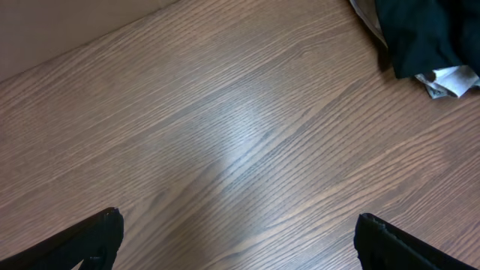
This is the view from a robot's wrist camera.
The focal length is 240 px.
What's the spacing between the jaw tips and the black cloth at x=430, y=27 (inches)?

approx 15.5 inches

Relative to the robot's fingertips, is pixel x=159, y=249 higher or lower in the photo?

lower

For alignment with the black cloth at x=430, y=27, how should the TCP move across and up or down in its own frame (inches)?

10.2 inches to the right / 2.4 inches up

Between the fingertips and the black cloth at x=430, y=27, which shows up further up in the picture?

the black cloth at x=430, y=27

